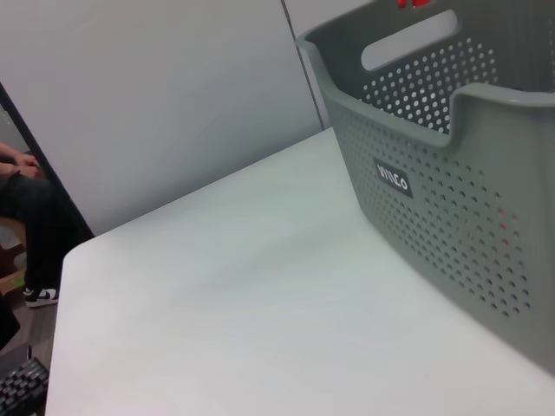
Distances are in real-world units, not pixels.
**need distance the spot at (164, 202) to the spot at (97, 399)
Reply in plain English.**
They're about 15.2 in apart.

**Of the spot at (418, 139) and the spot at (351, 231), which is a longer way from the camera? Reply in plain English.**
the spot at (351, 231)

**Report the depth value at the spot at (97, 399). Reply in plain English.**
It's 17.8 in away.

